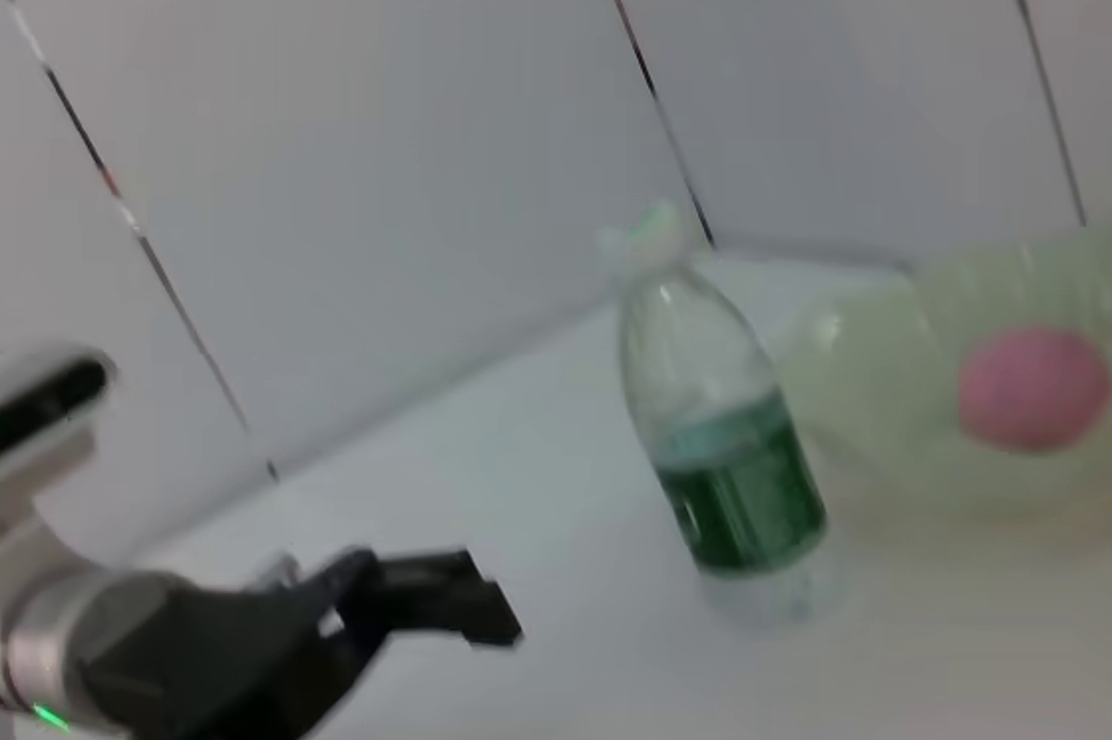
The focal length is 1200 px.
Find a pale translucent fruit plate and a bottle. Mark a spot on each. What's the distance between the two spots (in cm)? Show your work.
Pale translucent fruit plate: at (870, 363), depth ≈ 62.0 cm
Bottle: at (707, 406), depth ≈ 45.8 cm
Difference in the image plane ≈ 10.0 cm
Depth difference = 62.0 - 45.8 = 16.2 cm
Straight-line distance = √(difference in the image plane² + depth difference²) = √(10.0² + 16.2²) = 19.0 cm
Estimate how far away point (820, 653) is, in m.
0.466
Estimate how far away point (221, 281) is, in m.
0.862
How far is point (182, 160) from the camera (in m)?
0.835
